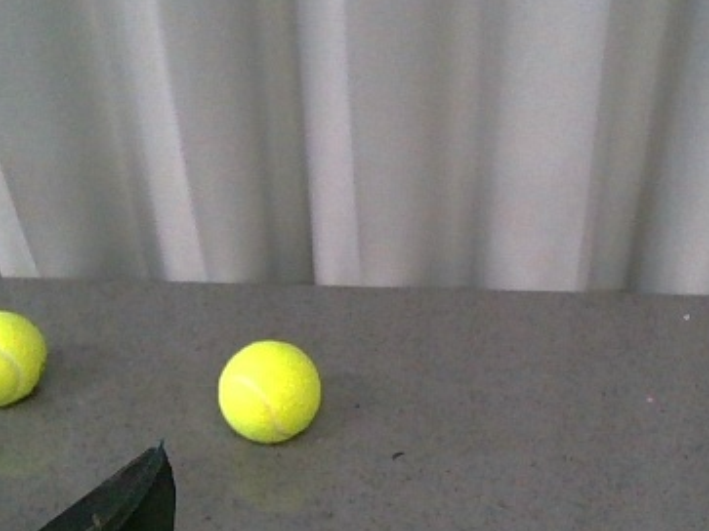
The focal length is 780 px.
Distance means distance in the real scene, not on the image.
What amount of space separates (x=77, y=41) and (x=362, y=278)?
310mm

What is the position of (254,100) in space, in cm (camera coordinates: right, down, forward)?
(-8.3, -13.9, 67.5)

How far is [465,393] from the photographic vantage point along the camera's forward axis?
568 mm

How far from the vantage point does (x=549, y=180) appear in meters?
0.659

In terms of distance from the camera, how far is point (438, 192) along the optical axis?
695 millimetres

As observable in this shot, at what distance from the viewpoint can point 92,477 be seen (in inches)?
19.88

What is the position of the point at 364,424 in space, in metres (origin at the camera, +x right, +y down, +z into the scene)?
(0.008, 0.111, 0.540)

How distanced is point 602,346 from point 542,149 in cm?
17.2

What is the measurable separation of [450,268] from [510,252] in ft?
0.205

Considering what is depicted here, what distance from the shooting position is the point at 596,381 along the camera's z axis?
0.576 m

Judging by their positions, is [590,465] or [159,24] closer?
[590,465]

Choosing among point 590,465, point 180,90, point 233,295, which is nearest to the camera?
point 590,465

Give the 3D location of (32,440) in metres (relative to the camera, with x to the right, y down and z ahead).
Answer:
(-0.217, 0.119, 0.541)

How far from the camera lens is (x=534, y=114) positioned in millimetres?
635

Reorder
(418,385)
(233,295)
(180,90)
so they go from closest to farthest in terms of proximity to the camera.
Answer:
(418,385) → (180,90) → (233,295)

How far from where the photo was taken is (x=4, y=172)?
688 mm

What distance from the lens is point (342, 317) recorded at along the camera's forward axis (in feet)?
2.198

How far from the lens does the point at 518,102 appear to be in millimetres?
635

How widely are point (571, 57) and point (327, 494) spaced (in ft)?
1.245

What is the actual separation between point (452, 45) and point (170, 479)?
577 millimetres

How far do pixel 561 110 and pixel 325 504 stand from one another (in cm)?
36.4

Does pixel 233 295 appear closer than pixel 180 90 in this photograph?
No

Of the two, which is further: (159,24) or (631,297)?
(631,297)
